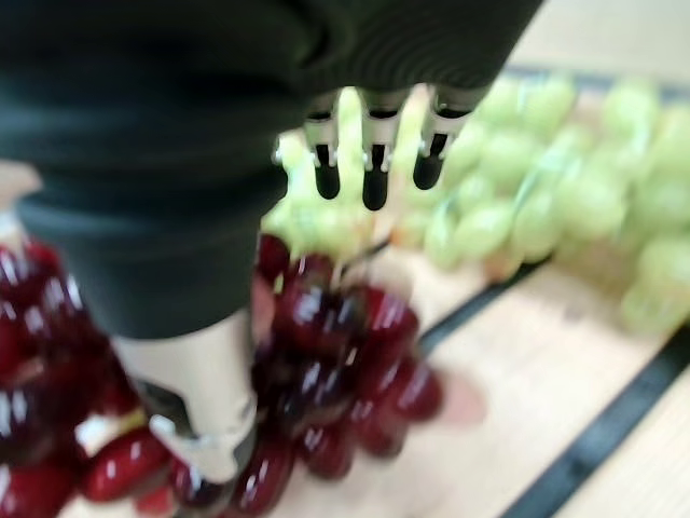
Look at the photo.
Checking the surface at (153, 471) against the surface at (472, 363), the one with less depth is the surface at (153, 471).
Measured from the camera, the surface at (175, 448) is 7.9 centimeters away.
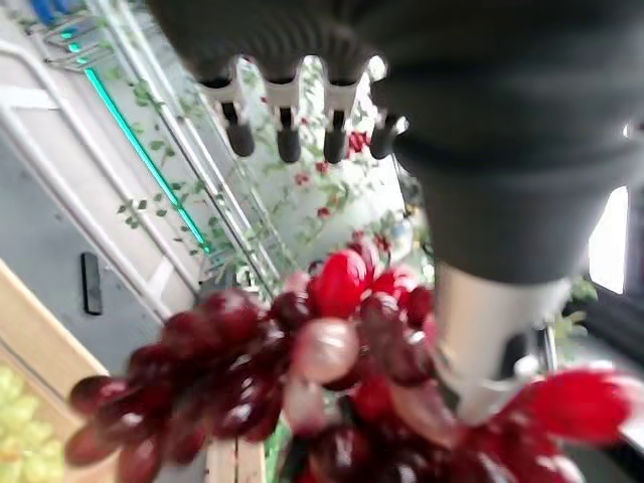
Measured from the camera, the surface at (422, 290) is 12.1 centimeters away.
